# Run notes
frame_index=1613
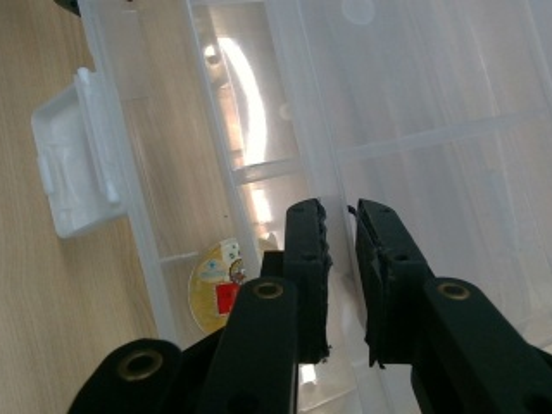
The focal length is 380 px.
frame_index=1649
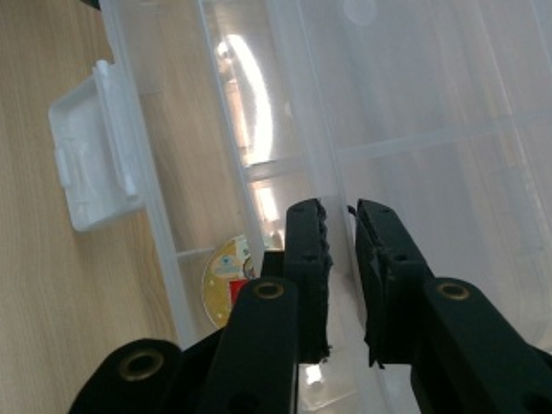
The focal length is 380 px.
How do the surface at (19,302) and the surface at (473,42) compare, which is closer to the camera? surface at (473,42)
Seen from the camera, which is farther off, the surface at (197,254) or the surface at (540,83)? surface at (197,254)
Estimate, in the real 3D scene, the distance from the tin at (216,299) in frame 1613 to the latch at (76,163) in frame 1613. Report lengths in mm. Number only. 109
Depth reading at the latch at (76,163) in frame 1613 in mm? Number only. 194
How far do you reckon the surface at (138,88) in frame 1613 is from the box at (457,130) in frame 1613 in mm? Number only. 218
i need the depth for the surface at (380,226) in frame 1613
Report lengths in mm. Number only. 88
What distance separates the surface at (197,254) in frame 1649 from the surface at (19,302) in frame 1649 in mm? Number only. 105
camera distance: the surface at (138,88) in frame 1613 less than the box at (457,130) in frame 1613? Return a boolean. false
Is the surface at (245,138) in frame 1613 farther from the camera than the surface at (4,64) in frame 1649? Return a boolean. false
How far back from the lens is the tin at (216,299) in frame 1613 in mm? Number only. 236
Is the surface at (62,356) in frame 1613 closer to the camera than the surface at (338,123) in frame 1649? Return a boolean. false
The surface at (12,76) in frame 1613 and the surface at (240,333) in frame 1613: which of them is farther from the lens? surface at (12,76) in frame 1613
